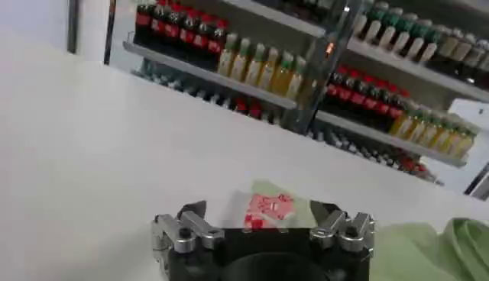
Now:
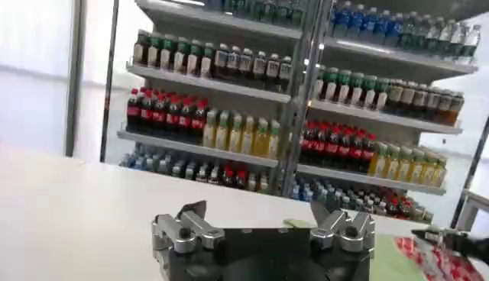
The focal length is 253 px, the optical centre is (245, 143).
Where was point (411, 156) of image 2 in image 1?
[440, 122]
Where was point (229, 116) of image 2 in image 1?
[251, 43]
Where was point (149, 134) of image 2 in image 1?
[159, 50]
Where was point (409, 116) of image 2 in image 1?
[452, 76]
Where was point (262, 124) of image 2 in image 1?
[286, 59]
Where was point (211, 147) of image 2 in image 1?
[226, 76]
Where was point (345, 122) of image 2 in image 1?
[379, 72]
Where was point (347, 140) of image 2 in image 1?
[376, 93]
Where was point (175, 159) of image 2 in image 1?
[185, 84]
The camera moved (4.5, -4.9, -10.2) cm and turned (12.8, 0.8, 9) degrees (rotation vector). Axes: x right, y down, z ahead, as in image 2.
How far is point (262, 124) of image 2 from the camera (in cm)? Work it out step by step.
Match in image 1: (286, 59)
Lens distortion: small
With the camera's turn undone = (286, 59) rotated by (-12.8, -0.8, -9) degrees = (272, 113)
Shift in y = 113 - 124 = -11 px
Pixels from centre = 113 - 143 = -30 px
Depth = (focal length · move down - pixels from centre · move ahead) / shift = (253 · (-4.9) - (-30) · (-10.2)) / (-11) = (-1239.7 - 306) / (-11) = -1545.7 / (-11) = 140.5 cm
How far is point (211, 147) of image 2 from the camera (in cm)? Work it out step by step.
Match in image 1: (226, 76)
Lens distortion: small
With the camera's turn undone = (226, 76) rotated by (-12.8, -0.8, -9) degrees = (218, 138)
Shift in y = 138 - 147 = -9 px, too small to triangulate
Depth by eye ≈ 138.5 cm
